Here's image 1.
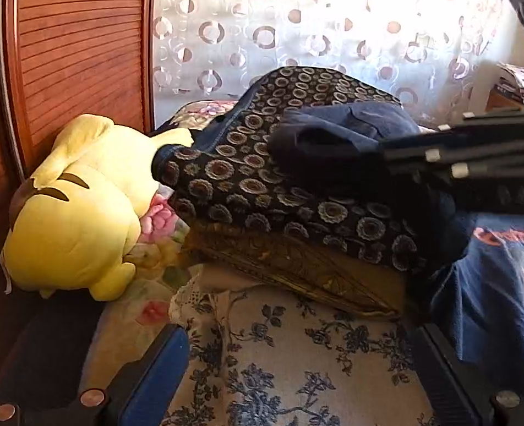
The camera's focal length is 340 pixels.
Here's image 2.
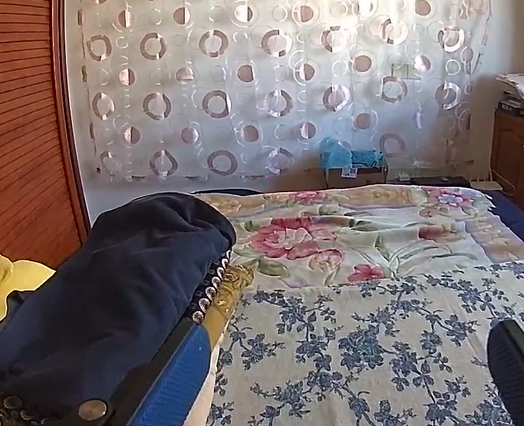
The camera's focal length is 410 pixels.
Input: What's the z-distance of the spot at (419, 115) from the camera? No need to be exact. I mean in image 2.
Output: 80 inches.
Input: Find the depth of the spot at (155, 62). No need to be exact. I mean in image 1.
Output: The camera is 75 inches from the spot at (155, 62).
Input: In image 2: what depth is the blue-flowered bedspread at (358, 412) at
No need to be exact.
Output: Close to 13 inches.
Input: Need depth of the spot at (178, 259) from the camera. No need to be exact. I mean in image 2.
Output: It's roughly 14 inches from the lens.
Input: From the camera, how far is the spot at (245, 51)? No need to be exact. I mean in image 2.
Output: Estimated at 77 inches.
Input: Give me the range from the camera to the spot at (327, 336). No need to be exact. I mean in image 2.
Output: Close to 17 inches.
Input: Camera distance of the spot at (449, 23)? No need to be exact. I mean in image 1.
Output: I'd say 65 inches.
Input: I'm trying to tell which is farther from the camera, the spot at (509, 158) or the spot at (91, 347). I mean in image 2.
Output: The farther one is the spot at (509, 158).
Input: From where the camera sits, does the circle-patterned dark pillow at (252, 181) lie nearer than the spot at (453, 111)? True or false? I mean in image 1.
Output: True
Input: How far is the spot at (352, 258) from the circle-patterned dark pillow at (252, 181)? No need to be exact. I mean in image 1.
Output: Estimated: 3 inches.
